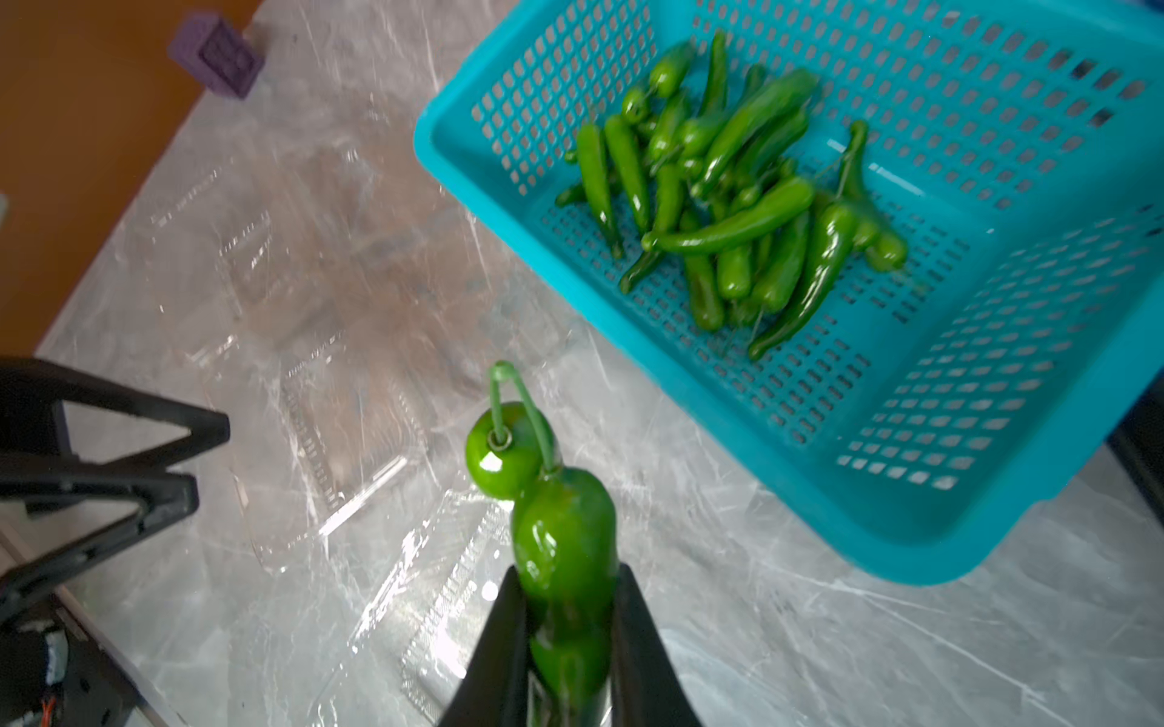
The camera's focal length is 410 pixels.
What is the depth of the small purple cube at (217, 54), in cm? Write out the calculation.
Physical size ≈ 6.8 cm
Edge pixels: (197, 79), (236, 32)
Apparent size = √((236 − 197)² + (79 − 32)²) = 61 px
Depth = focal length × physical size / apparent size = 410 × 6.8 / 61 = 45.7 cm
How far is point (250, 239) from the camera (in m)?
0.426
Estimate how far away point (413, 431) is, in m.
0.328
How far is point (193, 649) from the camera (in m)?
0.323
